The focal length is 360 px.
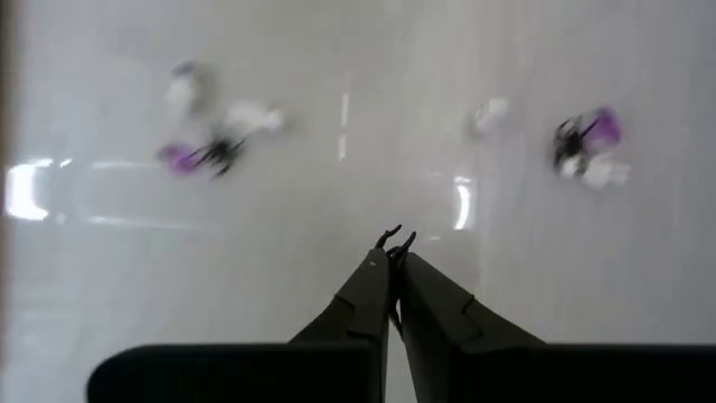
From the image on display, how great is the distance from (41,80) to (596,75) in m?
0.36

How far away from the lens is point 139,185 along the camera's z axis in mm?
233

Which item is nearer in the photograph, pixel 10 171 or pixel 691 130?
pixel 691 130

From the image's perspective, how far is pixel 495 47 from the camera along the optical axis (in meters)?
0.22

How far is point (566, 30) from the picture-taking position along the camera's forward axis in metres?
0.22

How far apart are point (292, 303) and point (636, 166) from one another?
22.3 cm

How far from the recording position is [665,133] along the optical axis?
214 millimetres

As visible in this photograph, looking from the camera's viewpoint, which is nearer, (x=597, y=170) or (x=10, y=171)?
(x=597, y=170)

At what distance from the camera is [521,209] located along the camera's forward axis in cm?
21.7

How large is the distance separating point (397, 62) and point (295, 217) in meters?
0.12

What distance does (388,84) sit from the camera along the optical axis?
0.738ft

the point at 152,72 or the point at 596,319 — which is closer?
the point at 596,319

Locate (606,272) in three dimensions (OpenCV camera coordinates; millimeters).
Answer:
(146, 40, 213)

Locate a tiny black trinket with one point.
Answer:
(404, 247)

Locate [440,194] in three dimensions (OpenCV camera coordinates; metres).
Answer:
(0.048, -0.007, 0.221)

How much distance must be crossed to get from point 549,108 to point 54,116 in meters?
0.32

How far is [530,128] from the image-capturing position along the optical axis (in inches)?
8.60

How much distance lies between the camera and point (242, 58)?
23.2 centimetres
